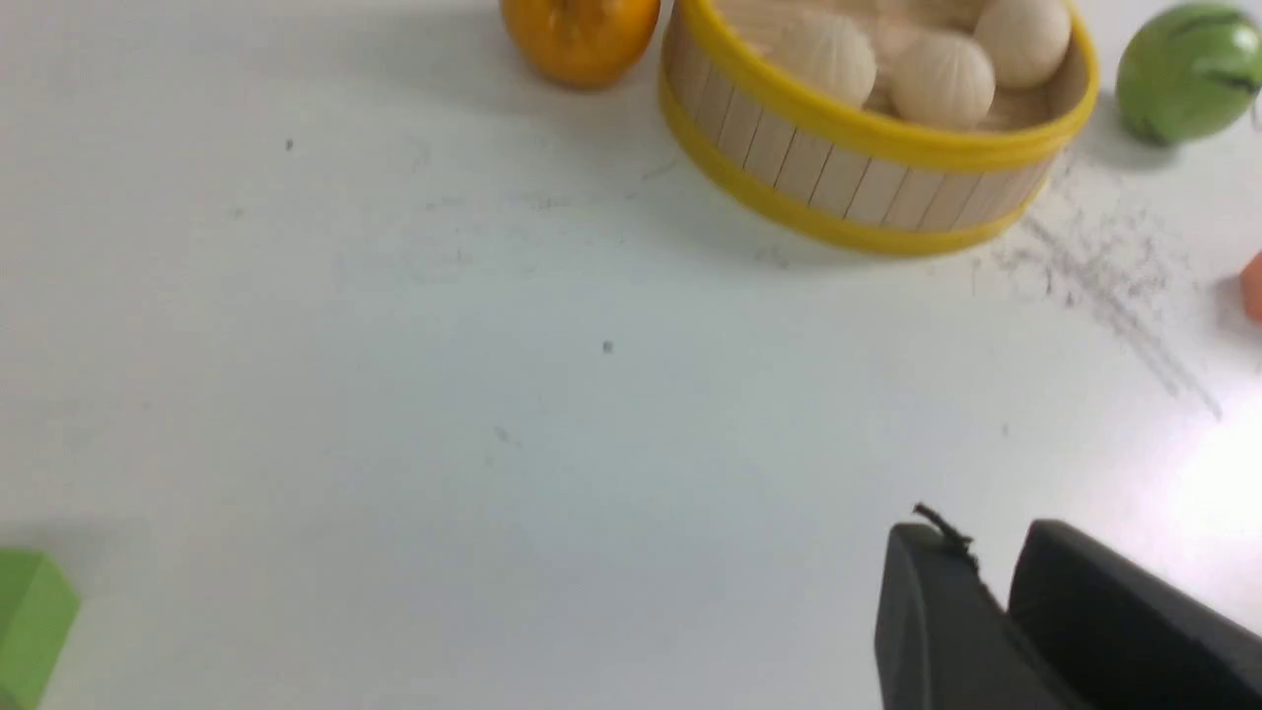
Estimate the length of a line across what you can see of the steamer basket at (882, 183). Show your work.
Physical size ~ 19.8 cm
Edge pixels: (670, 127), (1082, 127)
Size in the image = 1082 - 670 = 412 px
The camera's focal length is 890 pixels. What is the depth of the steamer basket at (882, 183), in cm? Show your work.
Distance from the camera = focal length * physical size / size in the image = 890 * 19.8 / 412 = 42.8 cm
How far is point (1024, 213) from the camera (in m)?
0.483
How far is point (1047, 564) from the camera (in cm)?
10.3
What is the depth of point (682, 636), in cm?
30.7
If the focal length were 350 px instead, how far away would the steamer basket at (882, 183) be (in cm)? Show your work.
Distance from the camera = focal length * physical size / size in the image = 350 * 19.8 / 412 = 16.8 cm
